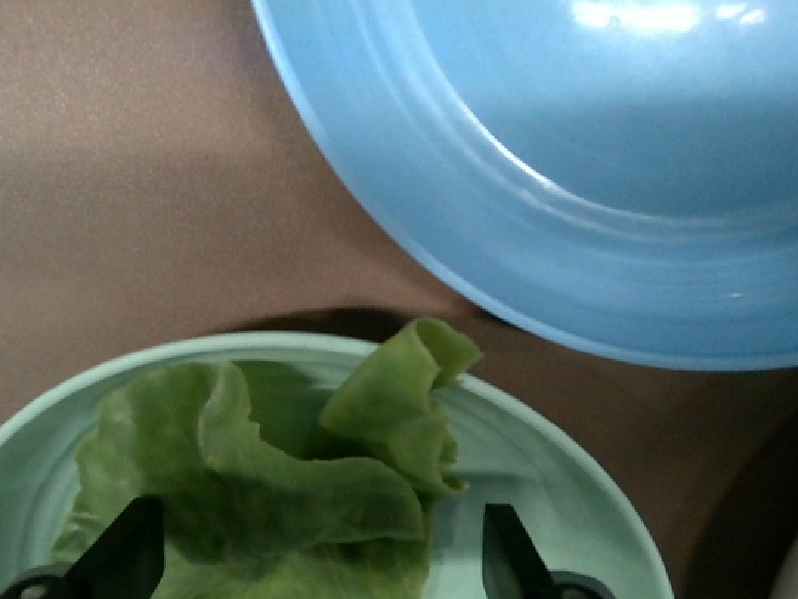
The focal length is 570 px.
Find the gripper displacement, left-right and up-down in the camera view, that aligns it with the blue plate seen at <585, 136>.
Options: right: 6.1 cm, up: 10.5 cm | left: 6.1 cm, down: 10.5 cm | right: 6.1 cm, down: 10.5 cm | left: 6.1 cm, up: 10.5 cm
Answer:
right: 6.1 cm, up: 10.5 cm
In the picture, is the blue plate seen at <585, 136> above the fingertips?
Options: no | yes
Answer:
yes
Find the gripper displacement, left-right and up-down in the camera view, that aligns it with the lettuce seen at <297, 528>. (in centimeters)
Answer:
Left: 0.5 cm, up: 1.1 cm.
